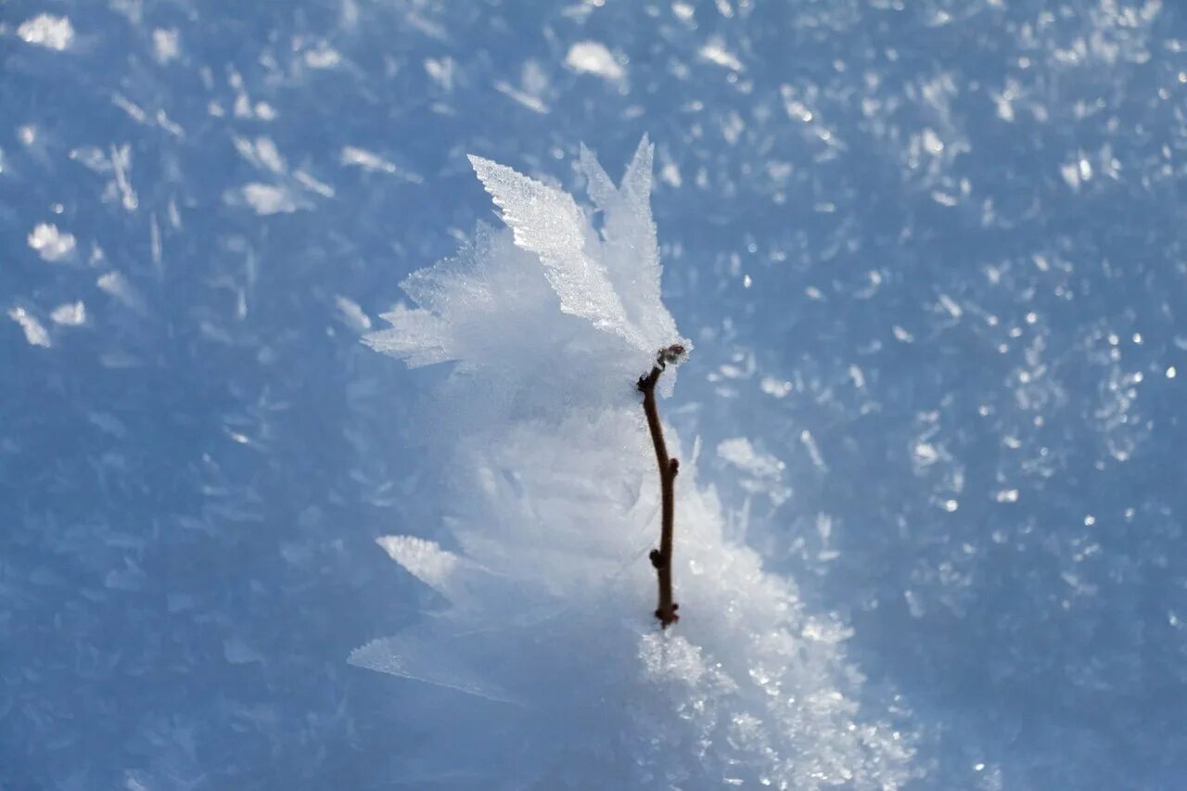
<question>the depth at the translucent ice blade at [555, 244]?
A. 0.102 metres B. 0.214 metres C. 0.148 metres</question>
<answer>B.</answer>
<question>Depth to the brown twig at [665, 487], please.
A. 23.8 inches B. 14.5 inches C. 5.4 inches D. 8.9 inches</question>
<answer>D.</answer>
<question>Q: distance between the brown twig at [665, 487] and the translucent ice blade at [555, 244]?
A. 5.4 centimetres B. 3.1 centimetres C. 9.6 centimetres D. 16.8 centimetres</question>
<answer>B.</answer>
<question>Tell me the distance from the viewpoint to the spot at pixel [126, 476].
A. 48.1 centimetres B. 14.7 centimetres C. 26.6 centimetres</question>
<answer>C.</answer>
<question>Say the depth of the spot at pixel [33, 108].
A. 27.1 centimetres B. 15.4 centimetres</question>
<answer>A.</answer>
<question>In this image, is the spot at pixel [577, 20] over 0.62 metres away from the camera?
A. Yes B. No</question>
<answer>B.</answer>
